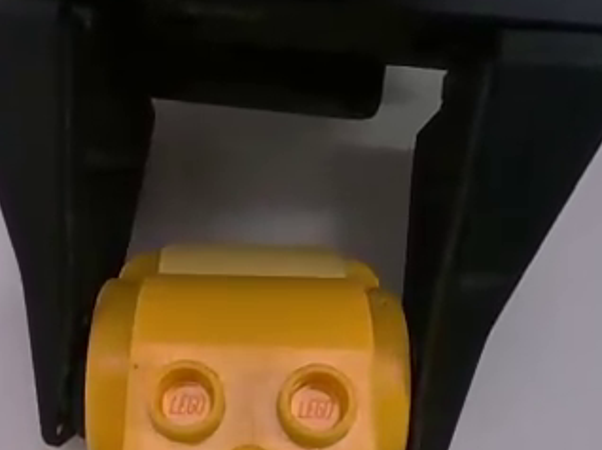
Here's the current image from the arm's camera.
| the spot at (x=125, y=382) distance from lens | 9.7 centimeters |
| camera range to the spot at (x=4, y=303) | 15.4 centimeters |
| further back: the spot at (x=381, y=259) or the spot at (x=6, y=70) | The spot at (x=381, y=259) |
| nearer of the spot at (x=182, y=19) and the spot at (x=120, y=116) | The spot at (x=182, y=19) |
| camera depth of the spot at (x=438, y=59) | 12.2 centimeters |
